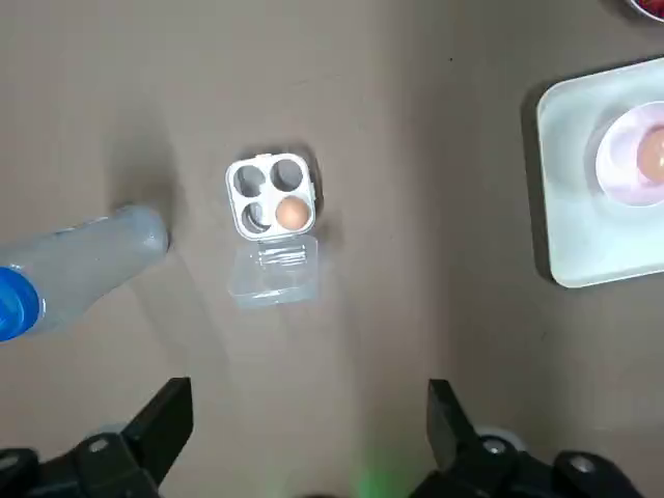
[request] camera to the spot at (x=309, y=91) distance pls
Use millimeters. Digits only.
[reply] 495
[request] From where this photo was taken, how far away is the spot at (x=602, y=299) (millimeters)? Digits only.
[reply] 554
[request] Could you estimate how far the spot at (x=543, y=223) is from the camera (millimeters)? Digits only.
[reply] 528
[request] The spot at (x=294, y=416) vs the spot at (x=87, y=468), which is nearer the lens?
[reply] spot at (x=87, y=468)
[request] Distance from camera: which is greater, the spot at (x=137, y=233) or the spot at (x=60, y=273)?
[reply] spot at (x=137, y=233)
